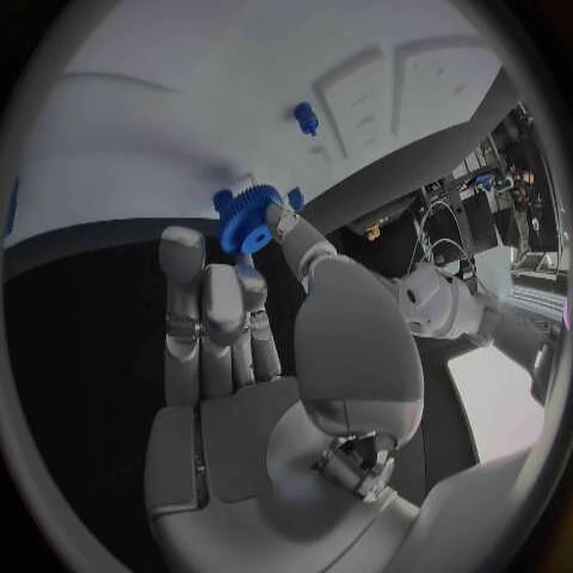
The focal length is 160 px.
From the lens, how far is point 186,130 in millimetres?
72

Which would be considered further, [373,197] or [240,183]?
[373,197]

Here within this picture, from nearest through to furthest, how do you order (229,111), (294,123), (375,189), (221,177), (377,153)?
(229,111) → (294,123) → (221,177) → (377,153) → (375,189)

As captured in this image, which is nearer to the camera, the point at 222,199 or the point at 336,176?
the point at 222,199

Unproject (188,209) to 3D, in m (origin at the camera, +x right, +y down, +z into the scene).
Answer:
(-0.099, -0.064, 0.144)

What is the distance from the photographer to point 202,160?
0.101 meters

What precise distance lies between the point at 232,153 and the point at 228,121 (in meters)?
0.028

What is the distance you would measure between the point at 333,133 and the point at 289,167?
0.181ft

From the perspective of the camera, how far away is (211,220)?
197 millimetres

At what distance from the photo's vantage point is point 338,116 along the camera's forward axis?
0.097 m

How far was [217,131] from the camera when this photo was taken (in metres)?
0.085

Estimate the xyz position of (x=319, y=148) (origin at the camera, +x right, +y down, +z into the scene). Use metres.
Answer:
(0.038, -0.113, 0.140)

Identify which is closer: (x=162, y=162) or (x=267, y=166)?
(x=162, y=162)

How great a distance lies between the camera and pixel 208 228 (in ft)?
0.686

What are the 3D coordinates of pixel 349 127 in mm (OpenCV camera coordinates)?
(60, -114, 111)

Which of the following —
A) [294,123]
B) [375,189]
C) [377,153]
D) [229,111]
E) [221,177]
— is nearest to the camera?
[229,111]

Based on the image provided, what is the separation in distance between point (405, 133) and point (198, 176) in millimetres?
238

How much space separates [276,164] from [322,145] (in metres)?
0.050

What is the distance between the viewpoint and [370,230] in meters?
1.707

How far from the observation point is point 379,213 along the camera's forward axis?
1.153 m

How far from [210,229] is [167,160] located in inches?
5.31

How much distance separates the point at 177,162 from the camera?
0.089 metres
